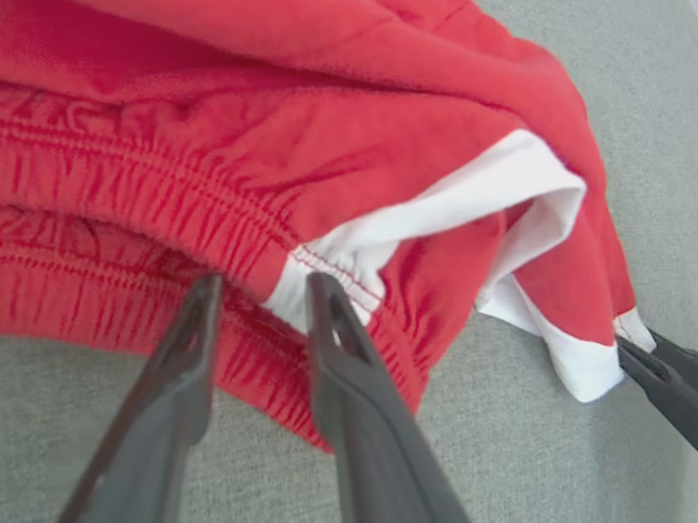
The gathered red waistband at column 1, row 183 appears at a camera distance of 89 mm.
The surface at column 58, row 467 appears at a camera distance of 105 mm.
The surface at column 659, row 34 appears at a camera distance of 410 mm.
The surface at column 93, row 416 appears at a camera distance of 110 mm.
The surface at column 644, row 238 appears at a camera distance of 307 mm.
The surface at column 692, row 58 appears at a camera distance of 453 mm.
